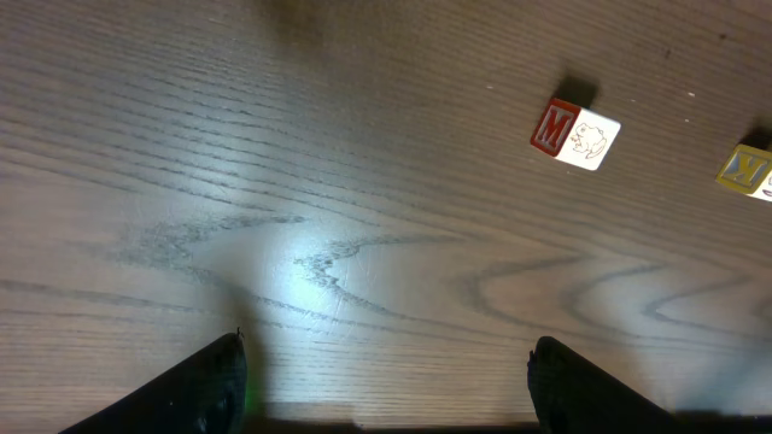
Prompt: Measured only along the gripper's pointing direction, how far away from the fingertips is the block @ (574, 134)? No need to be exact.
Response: About 6 in.

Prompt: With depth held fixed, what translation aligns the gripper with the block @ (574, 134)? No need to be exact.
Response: Right by 4 in, up by 1 in.

